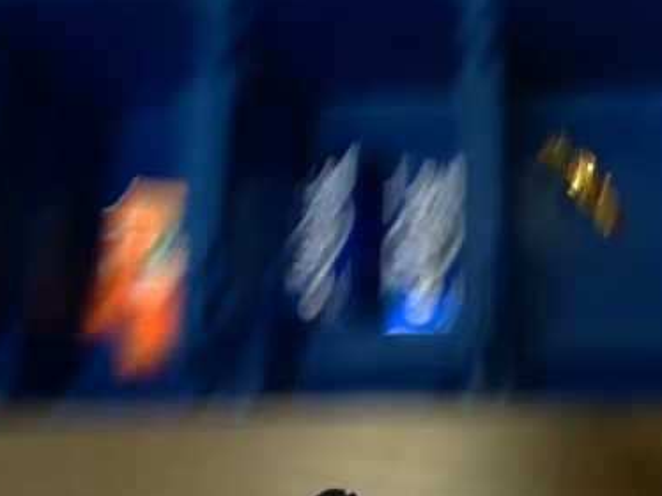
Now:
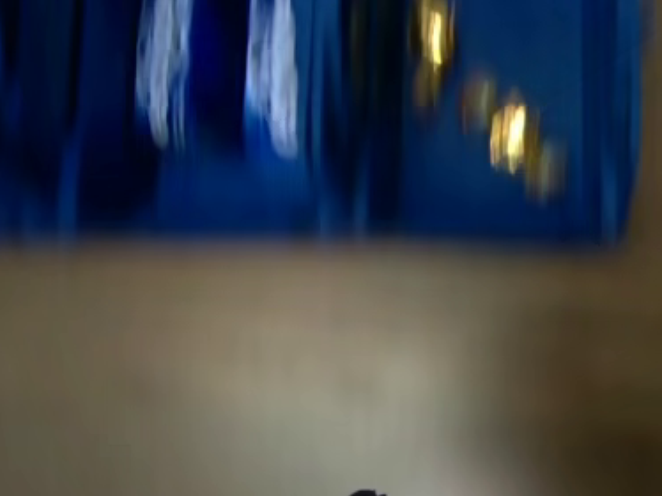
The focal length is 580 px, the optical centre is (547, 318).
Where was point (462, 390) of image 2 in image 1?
out of view
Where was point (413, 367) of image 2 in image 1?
out of view
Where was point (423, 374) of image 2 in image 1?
out of view
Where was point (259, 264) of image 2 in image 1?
[358, 425]
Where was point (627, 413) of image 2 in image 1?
out of view
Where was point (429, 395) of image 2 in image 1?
out of view
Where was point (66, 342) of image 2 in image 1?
out of view
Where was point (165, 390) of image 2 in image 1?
out of view
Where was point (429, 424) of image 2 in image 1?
out of view
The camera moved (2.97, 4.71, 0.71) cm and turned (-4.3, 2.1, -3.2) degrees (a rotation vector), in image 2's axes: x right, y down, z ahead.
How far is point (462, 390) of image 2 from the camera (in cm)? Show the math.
In image 1: out of view, so can't triangulate
Depth ≈ 25.0 cm
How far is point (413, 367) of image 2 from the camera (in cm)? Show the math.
In image 1: out of view, so can't triangulate
Depth ≈ 25.0 cm
